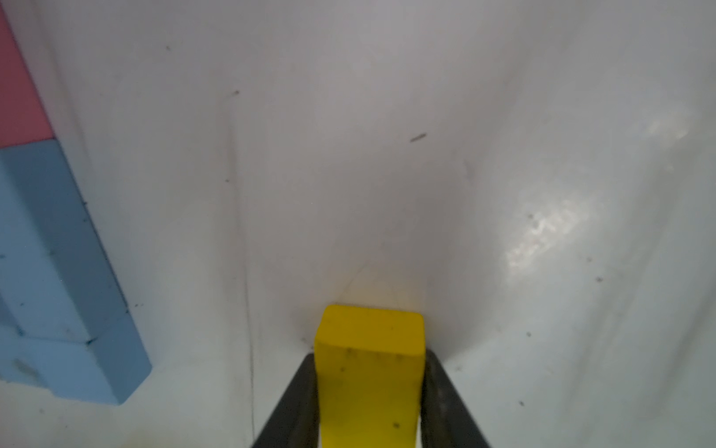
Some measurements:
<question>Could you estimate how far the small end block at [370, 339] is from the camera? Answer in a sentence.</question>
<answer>The depth is 85 millimetres.</answer>
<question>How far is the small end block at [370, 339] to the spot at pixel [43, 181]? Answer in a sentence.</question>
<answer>I get 101 millimetres.</answer>
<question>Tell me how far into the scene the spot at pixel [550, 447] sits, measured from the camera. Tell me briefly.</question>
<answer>103 millimetres, roughly.</answer>
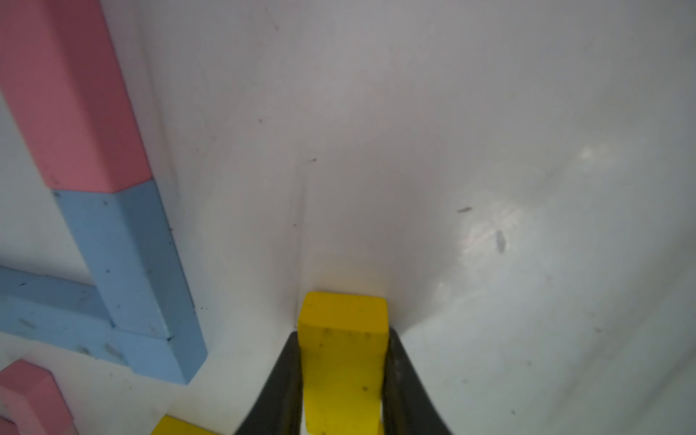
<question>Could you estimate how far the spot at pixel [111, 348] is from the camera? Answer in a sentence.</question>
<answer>The depth is 113 millimetres.</answer>
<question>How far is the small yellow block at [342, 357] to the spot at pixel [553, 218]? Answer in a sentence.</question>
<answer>I get 75 millimetres.</answer>
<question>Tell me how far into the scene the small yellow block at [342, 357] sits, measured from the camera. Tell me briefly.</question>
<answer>82 millimetres, roughly.</answer>
